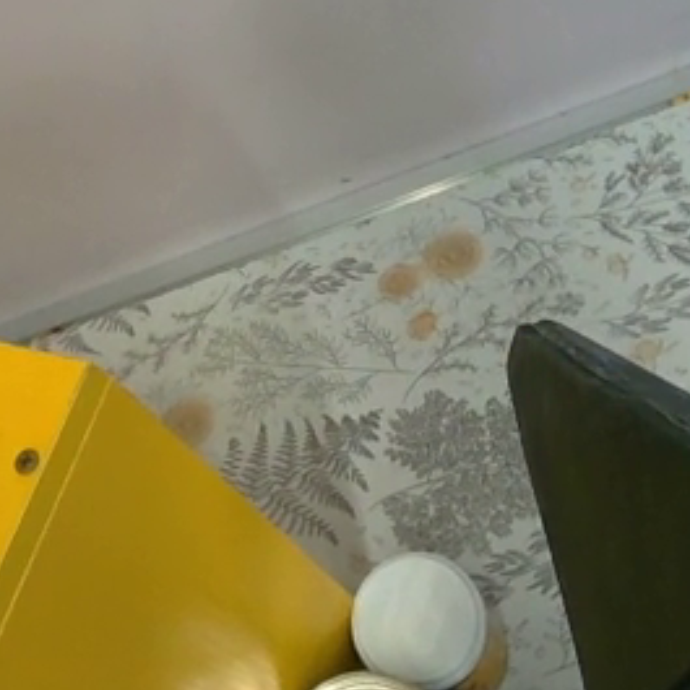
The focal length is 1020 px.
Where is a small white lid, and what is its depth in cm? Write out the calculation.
Position in the image: (417, 610)
Endpoints: (358, 596), (485, 642)
Apparent span = sqrt((485 - 358)^2 + (642 - 596)^2) = 135 px
Actual span: about 6.5 cm
Distance = focal length * actual span / apparent span = 1020 * 6.5 / 135 = 49.1 cm
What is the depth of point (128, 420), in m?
0.33
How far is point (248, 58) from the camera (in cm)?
65.6
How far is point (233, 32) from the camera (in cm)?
63.8
